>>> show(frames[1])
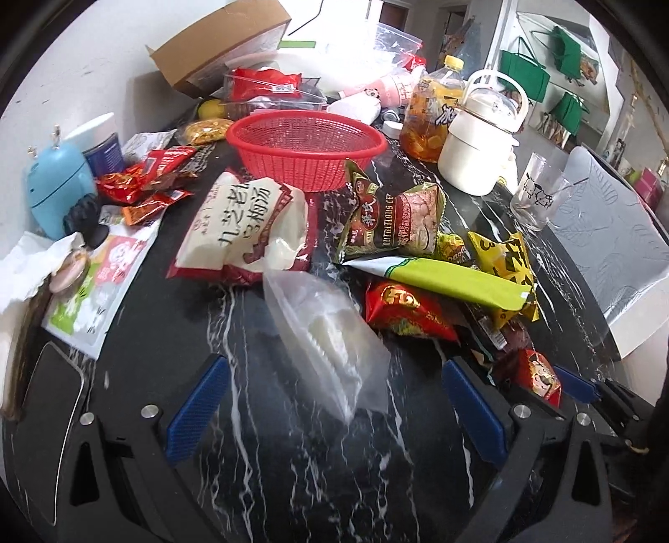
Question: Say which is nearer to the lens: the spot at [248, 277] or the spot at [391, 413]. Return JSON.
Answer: {"answer": "spot at [391, 413]"}

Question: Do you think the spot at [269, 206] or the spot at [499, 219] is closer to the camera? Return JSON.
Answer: {"answer": "spot at [269, 206]"}

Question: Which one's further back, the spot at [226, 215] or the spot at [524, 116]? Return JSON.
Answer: {"answer": "spot at [524, 116]"}

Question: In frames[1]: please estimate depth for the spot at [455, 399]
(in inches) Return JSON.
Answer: {"answer_in": 4}

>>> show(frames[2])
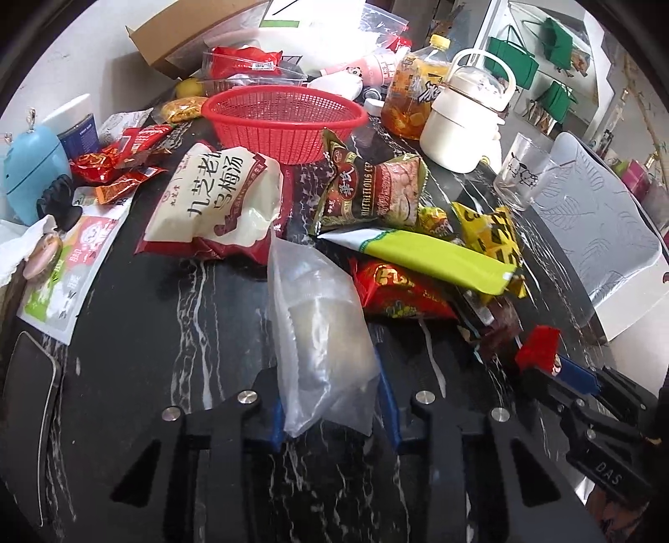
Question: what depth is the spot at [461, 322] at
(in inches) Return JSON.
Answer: {"answer_in": 6}

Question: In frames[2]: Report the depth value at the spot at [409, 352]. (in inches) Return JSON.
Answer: {"answer_in": 6}

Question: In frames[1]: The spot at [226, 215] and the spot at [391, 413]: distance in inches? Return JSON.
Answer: {"answer_in": 6}

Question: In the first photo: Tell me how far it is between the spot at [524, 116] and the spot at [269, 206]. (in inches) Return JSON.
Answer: {"answer_in": 15}

